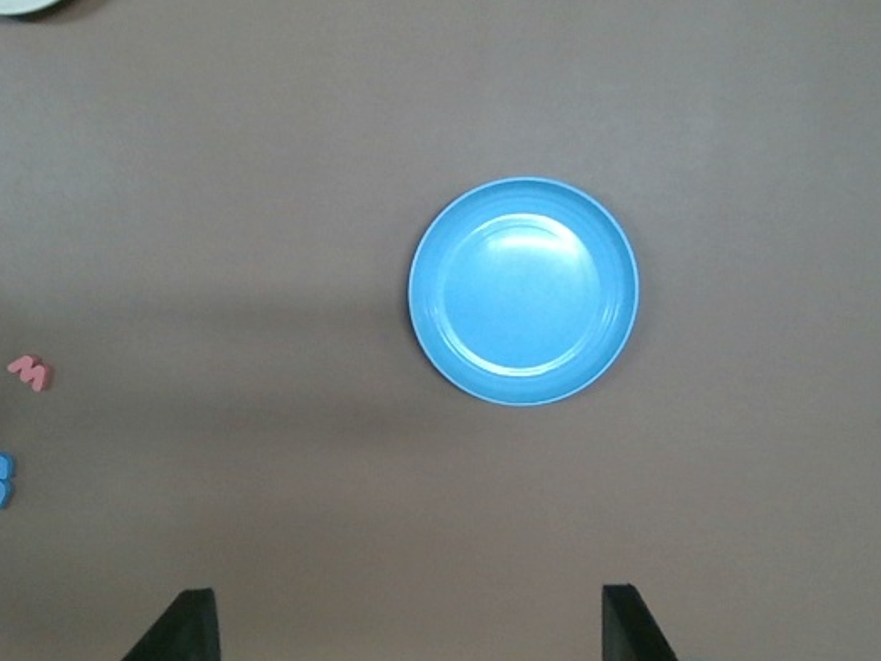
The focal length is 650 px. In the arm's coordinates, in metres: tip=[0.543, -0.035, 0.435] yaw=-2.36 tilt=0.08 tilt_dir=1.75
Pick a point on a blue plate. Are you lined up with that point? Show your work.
Blue plate: pixel (524, 275)
Spot straight below the gripper: (460, 337)
Offset right in the image ≈ 0.056 m
Offset up in the image ≈ 0.055 m
Image right, in the arm's axes = (cos(yaw), sin(yaw)) = (cos(-2.36), sin(-2.36)) = (-0.710, -0.704)
Image up, in the arm's axes = (-sin(yaw), cos(yaw)) = (0.704, -0.710)
Move = offset right * image right + offset up * image up = 0.056 * (-0.710, -0.704) + 0.055 * (0.704, -0.710) = (-0.001, -0.078) m
Goal = tip + move = (0.543, -0.035) + (-0.001, -0.078) = (0.542, -0.113) m
Distance to move = sqrt((-0.001)^2 + (-0.078)^2) = 0.078 m
Lined up (within 0.02 m)? 0.078 >= 0.02, so no
